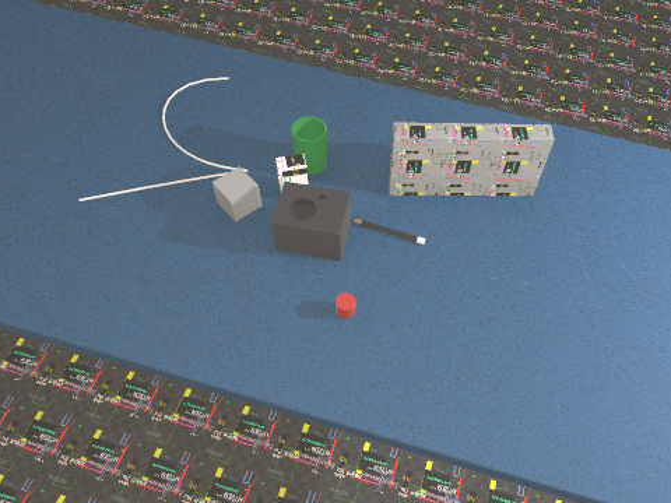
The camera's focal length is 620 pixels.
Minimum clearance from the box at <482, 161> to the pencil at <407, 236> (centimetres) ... 6.8cm
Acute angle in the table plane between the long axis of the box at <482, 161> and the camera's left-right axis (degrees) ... 1°
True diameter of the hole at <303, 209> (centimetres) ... 4.0cm
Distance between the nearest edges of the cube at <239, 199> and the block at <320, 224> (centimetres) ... 4.5cm
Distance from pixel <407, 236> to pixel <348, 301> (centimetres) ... 15.8cm
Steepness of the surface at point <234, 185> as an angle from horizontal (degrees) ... 0°
